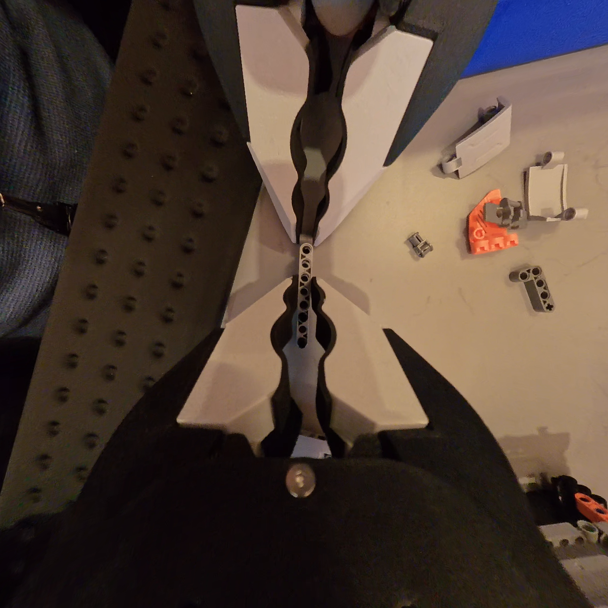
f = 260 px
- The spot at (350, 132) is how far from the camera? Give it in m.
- 0.105 m from the camera.
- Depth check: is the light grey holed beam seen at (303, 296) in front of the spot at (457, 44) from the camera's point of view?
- nope
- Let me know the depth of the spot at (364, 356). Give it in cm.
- Approximately 8.3 cm.
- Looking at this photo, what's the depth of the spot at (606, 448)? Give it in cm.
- 17.2 cm, roughly.
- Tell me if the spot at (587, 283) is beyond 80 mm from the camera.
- yep
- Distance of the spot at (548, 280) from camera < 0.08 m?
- nope
